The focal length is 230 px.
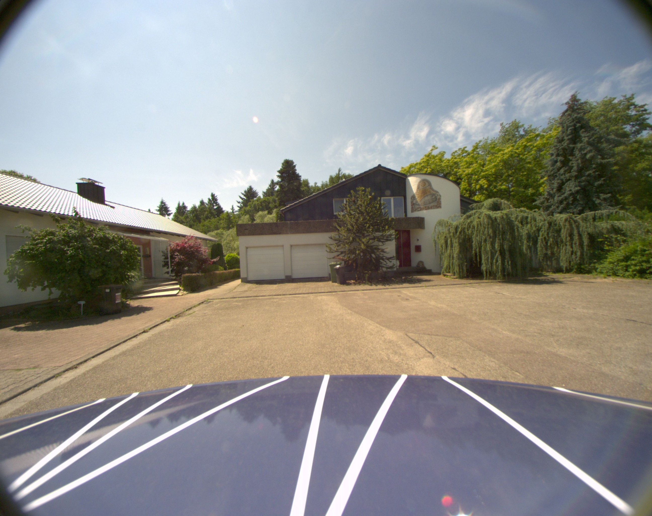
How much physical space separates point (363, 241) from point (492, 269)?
19.5 ft

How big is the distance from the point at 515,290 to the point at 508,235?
2441 mm

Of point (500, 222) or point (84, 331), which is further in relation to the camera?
point (500, 222)

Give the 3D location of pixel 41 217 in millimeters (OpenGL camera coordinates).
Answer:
(-10245, 1539, -8199)

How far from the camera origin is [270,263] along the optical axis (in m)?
14.2

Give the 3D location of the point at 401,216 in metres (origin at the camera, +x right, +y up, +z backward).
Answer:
(5.41, 3.21, -16.63)

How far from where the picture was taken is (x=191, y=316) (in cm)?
728

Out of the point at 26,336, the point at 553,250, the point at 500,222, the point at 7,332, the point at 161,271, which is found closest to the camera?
the point at 26,336

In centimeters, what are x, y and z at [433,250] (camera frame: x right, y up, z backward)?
(670, 64, -1444)

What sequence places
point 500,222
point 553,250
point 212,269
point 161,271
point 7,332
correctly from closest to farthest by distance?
1. point 7,332
2. point 500,222
3. point 553,250
4. point 161,271
5. point 212,269

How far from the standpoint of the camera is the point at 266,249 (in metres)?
14.2

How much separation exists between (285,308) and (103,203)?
1713 centimetres

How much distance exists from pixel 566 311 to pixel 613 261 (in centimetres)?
728

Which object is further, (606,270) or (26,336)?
(606,270)

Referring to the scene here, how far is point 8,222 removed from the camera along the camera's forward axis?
314 inches

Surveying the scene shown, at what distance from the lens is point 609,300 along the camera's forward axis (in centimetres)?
643

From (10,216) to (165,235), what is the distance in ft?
27.3

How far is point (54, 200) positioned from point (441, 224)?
64.1 feet

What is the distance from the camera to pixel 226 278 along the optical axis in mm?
18076

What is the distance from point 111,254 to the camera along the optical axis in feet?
24.2

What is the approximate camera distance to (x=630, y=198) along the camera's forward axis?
89.1 ft

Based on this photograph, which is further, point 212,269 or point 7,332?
point 212,269

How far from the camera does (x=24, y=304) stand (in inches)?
328
